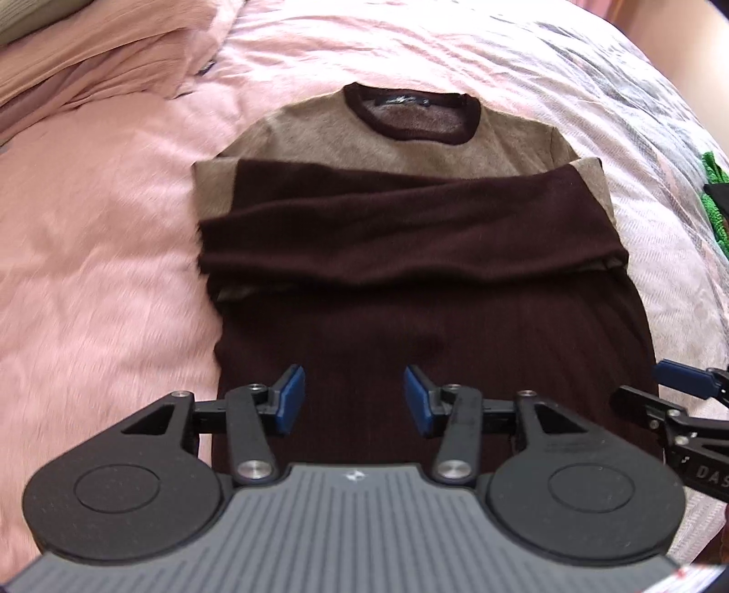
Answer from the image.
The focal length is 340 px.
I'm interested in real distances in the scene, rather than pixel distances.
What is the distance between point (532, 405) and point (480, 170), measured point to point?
29.0 centimetres.

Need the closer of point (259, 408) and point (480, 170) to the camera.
Point (259, 408).

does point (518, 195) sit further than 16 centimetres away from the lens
Yes.

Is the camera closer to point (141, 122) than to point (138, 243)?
No.

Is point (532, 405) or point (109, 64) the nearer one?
Point (532, 405).

